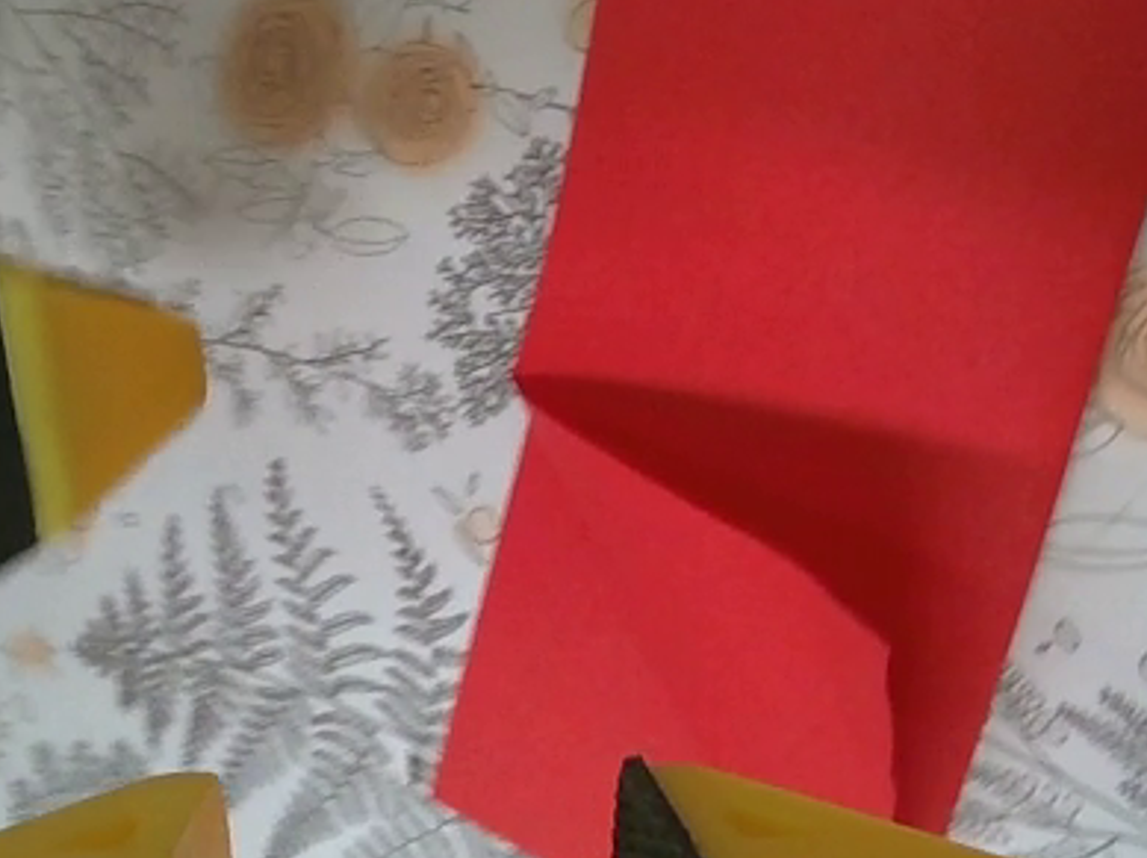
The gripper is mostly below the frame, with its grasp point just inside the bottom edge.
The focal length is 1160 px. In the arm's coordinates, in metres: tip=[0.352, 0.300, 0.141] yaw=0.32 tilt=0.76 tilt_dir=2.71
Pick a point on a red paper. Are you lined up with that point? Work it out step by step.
Red paper: pixel (883, 104)
Where the gripper would land if it went straight down: (838, 615)
Error right in the image ≈ 0.011 m
Error up in the image ≈ 0.086 m
Image right, in the arm's axes = (cos(yaw), sin(yaw)) = (cos(0.32), sin(0.32)) = (0.949, 0.315)
Image up, in the arm's axes = (-sin(yaw), cos(yaw)) = (-0.315, 0.949)
Move = error right × image right + error up × image up = 0.011 × (0.949, 0.315) + 0.086 × (-0.315, 0.949) = (-0.017, 0.085) m
Goal = tip + move = (0.352, 0.300) + (-0.017, 0.085) = (0.335, 0.385) m
Length of the move = √((-0.017)² + 0.085²) = 0.087 m
Lined up (within 0.02 m)? 0.087 ≥ 0.02, so no
